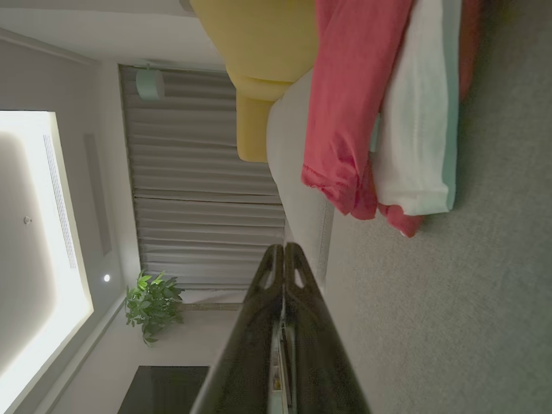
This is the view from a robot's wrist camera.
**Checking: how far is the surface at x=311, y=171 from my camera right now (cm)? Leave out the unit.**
26.6

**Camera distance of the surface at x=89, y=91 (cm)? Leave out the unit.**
323.1

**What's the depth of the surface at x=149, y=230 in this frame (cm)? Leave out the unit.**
394.5

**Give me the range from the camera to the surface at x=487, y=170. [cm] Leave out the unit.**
13.8

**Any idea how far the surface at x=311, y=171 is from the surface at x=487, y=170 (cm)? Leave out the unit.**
14.8

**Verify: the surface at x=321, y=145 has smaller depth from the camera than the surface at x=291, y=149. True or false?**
true

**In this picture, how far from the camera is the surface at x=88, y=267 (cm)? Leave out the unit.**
333.0

